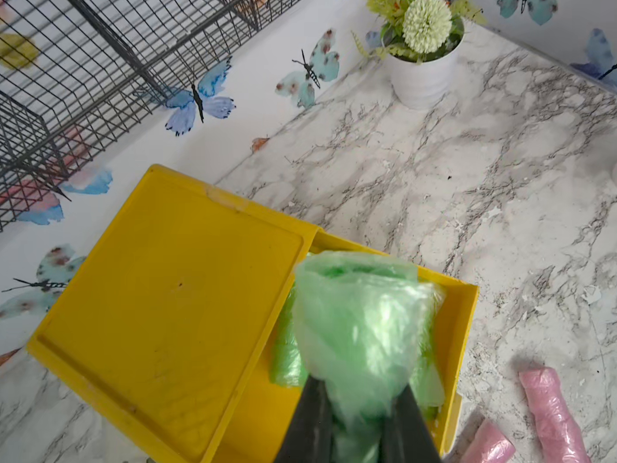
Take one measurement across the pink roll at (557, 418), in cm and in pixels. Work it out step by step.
Real size ~ 3.9 cm
Endpoints: (536, 425), (571, 414)
Size in pixels = sqrt((571 - 536)**2 + (425 - 414)**2) = 37 px
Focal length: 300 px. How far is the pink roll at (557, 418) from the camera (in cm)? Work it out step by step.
Distance from the camera = focal length * real size / size in pixels = 300 * 3.9 / 37 = 31.6 cm
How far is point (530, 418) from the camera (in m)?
0.356
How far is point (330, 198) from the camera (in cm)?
51.2
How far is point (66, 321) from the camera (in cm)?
25.3
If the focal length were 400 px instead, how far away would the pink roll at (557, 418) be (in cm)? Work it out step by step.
Distance from the camera = focal length * real size / size in pixels = 400 * 3.9 / 37 = 42.2 cm
